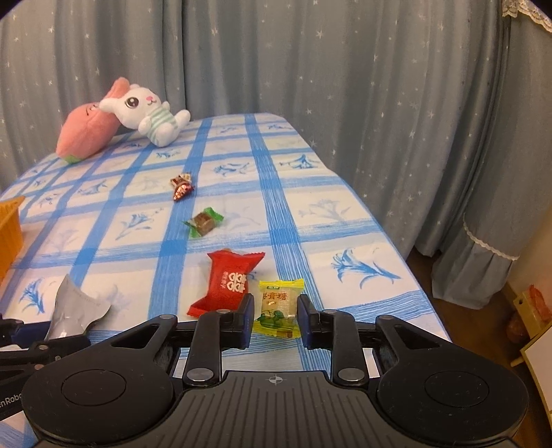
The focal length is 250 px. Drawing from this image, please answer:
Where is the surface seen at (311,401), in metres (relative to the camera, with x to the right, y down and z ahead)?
(0.008, 0.036, 0.048)

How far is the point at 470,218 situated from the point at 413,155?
41.5 cm

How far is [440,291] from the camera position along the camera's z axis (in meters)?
1.092

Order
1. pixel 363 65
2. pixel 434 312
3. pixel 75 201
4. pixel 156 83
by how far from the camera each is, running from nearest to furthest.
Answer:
1. pixel 434 312
2. pixel 75 201
3. pixel 156 83
4. pixel 363 65

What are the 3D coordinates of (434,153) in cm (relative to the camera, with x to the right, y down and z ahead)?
(62.5, -33.7, 83.6)

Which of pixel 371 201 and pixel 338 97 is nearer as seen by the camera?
pixel 338 97

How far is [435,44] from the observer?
1.923 ft

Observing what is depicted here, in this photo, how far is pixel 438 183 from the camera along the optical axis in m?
0.902

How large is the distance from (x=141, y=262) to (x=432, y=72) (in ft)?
3.385

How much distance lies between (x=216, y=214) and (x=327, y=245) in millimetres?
123

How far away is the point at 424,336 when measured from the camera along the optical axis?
0.231ft

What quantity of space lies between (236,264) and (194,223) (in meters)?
0.095

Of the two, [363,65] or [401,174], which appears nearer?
[363,65]

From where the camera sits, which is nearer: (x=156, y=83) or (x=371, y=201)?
(x=156, y=83)

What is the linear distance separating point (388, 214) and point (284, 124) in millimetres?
717

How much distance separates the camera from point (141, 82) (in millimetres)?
550

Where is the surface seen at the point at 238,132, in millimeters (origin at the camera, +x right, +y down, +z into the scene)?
(-81, -237, 538)

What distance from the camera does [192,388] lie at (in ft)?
0.173

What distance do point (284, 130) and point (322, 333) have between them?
0.529m

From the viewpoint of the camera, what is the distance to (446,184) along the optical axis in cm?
100.2

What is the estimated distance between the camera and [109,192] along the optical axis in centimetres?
34.5

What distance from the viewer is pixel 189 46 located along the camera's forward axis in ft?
1.820

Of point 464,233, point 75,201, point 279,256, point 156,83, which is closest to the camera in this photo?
point 279,256
